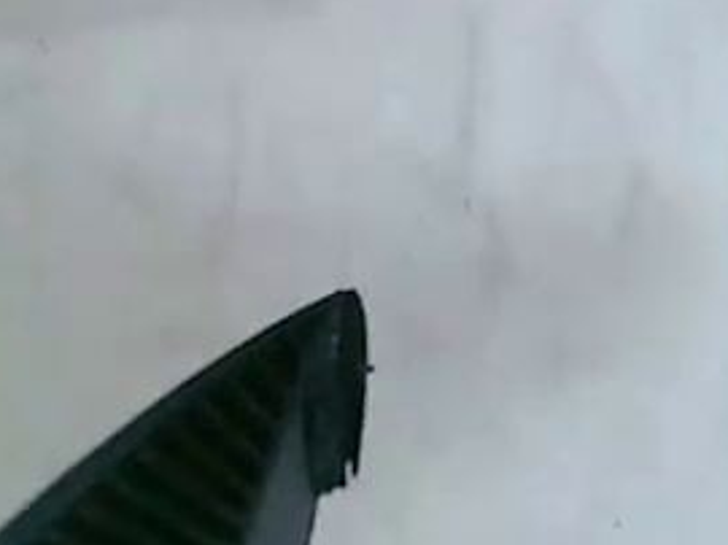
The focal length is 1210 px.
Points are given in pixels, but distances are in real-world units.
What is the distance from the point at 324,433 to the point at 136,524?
28mm

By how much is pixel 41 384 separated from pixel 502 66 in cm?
8.6

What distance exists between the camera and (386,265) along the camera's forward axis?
187mm

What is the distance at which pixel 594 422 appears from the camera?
0.591 ft

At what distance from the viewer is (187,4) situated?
0.647 ft

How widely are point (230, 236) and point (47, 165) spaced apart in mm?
32

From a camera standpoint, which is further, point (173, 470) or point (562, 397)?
point (562, 397)

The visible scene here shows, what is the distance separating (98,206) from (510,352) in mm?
68

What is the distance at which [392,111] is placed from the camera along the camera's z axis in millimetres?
191

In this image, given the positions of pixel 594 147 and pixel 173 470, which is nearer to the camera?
pixel 173 470

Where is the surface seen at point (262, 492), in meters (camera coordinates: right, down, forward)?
(-0.009, 0.019, 0.108)

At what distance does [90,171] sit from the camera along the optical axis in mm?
194

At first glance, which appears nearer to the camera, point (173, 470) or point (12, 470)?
point (173, 470)

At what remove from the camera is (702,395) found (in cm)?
17.9

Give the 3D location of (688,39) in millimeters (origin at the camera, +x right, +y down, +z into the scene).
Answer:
(52, -37, 188)

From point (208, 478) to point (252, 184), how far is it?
0.292 feet

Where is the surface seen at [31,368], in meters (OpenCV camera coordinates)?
(-0.050, 0.014, 0.190)

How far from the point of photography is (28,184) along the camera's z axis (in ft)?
0.638

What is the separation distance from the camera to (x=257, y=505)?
0.106 meters

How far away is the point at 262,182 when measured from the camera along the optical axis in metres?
0.191

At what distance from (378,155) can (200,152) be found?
2.8cm
